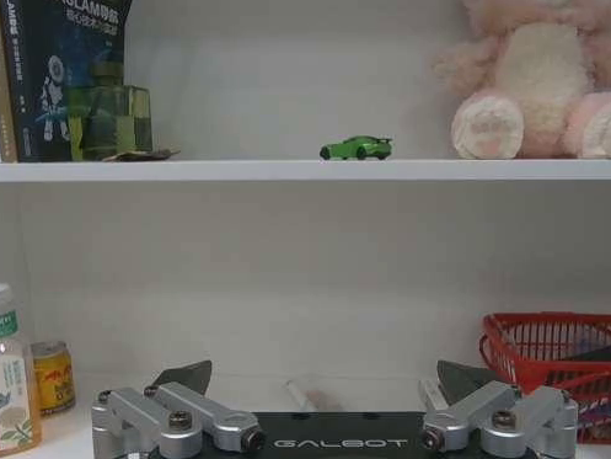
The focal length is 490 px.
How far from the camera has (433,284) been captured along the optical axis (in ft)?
2.38

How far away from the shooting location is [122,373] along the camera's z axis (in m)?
0.78

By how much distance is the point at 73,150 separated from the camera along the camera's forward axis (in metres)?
0.60

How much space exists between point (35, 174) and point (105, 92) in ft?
0.49

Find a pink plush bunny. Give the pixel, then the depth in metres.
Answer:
[556,60], 0.543 metres

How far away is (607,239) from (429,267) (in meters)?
0.26

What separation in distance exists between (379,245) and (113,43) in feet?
1.54

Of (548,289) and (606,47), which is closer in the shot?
(606,47)

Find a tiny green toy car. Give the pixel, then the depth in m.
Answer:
[357,147], 0.503 m

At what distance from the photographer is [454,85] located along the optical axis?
58.8cm

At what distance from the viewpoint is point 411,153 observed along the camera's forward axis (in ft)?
2.29

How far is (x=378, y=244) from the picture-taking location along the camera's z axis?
72.2cm

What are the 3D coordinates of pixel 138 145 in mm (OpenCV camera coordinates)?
(-206, -102, 598)

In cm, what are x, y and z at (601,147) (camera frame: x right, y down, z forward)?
(28.9, -8.0, 47.7)

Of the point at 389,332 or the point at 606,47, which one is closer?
the point at 606,47

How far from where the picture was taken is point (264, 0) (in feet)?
2.22

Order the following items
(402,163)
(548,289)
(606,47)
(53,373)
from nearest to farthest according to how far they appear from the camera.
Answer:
(402,163) → (606,47) → (53,373) → (548,289)

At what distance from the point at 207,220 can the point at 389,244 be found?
27.5 centimetres

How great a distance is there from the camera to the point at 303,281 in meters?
0.74
